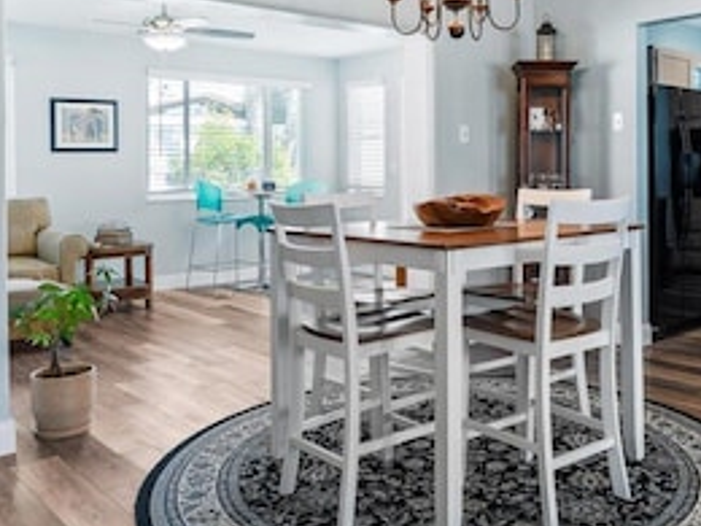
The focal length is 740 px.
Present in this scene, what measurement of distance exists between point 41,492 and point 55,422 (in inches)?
21.6

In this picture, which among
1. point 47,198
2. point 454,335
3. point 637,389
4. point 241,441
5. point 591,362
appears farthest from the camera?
point 47,198

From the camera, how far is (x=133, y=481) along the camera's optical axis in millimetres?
2927

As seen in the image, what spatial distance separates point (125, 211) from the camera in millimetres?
7201

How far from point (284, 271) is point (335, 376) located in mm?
1468

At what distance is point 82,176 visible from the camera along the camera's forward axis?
697 centimetres

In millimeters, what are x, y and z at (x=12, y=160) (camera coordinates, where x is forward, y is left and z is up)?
(6617, 2815, 922)

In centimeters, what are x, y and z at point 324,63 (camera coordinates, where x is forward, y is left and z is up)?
(818, 26, 228)

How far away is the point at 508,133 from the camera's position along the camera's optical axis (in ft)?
16.6

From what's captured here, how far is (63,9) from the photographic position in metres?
5.84

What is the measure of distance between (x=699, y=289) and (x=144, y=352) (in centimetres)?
362

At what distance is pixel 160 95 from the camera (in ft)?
24.0

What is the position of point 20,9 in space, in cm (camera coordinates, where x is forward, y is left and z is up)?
(589, 253, 201)

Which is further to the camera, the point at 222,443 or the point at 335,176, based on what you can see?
the point at 335,176

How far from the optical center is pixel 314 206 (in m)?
2.43

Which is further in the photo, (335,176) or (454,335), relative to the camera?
(335,176)

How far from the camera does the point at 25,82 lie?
6.60 m

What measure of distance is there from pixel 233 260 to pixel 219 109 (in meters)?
1.55

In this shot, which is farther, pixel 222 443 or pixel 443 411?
pixel 222 443

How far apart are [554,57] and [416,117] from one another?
111cm

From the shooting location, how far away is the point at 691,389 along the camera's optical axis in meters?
3.63

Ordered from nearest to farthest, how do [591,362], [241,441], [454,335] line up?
[454,335] → [241,441] → [591,362]

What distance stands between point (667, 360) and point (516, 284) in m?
1.37
